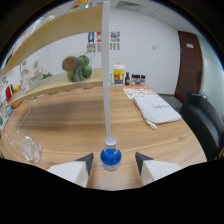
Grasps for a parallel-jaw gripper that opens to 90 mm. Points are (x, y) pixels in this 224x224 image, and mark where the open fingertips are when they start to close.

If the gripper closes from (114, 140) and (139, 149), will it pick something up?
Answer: No

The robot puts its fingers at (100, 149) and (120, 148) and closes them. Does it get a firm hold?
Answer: Yes

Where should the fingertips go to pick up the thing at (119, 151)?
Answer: [[93, 150], [127, 148]]

